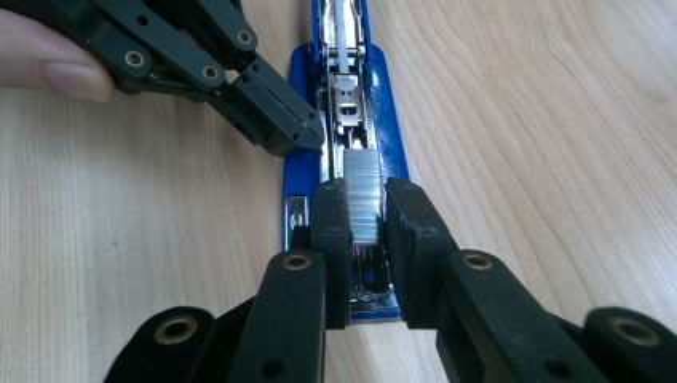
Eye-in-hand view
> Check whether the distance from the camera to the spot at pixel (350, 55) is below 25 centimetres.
Yes.
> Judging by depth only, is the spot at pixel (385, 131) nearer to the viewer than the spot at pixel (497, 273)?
No.
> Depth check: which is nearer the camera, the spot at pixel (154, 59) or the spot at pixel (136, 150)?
The spot at pixel (154, 59).
